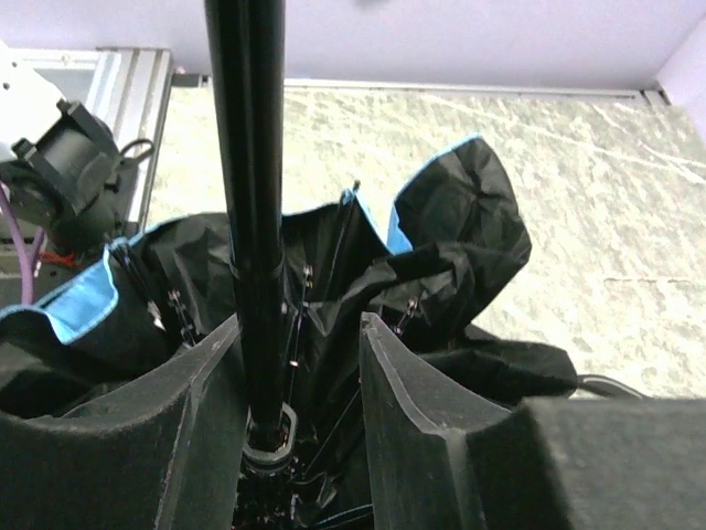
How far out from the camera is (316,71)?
66.6 cm

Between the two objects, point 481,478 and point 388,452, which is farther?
point 388,452

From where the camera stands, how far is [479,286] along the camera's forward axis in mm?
258

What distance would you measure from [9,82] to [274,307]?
340 mm

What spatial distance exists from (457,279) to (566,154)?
1.492 feet

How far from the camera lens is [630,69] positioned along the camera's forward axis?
2.378ft

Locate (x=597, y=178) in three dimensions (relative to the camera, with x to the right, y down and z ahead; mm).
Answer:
(299, -106, 603)

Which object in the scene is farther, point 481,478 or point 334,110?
point 334,110

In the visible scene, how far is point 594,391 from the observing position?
0.454 meters

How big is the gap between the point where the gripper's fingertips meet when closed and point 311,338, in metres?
0.097

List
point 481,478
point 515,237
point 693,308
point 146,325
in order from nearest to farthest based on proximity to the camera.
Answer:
1. point 481,478
2. point 146,325
3. point 515,237
4. point 693,308

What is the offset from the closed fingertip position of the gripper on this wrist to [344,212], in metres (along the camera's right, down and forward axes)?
(0.009, -0.050, 0.142)

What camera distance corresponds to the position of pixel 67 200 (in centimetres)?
35.5

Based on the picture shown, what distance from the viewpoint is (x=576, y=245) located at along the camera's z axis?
54.4 cm

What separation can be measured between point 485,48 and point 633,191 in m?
0.271

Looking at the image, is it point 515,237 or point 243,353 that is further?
point 515,237

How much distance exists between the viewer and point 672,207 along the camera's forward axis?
1.947 feet

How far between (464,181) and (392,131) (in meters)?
0.353

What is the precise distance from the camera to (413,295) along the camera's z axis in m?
0.250

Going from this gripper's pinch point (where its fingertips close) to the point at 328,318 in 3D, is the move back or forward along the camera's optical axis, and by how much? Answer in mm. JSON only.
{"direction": "forward", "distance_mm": 98}

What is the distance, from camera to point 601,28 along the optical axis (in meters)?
0.662

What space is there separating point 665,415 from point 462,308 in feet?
0.741

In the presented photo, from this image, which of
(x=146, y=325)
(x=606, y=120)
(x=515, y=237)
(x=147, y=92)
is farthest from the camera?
(x=606, y=120)

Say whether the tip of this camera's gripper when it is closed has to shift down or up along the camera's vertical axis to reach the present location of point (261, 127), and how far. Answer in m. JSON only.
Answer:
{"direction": "up", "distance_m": 0.038}

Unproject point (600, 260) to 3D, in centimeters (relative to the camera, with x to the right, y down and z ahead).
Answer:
(27.0, -0.5, 53.8)

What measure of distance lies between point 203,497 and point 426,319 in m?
0.177

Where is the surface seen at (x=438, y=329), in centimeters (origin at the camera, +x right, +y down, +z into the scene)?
(4.5, 3.4, 25.6)
